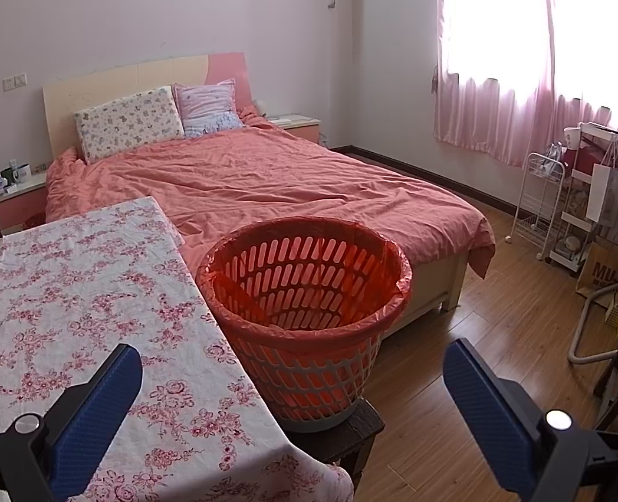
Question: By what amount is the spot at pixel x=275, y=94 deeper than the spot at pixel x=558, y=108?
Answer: 1.07 meters

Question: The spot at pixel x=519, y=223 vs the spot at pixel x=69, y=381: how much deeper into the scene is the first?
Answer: 1.78 meters

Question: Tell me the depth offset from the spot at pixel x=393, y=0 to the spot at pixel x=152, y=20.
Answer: -0.50 meters

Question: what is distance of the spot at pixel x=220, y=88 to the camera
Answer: 2.33 meters

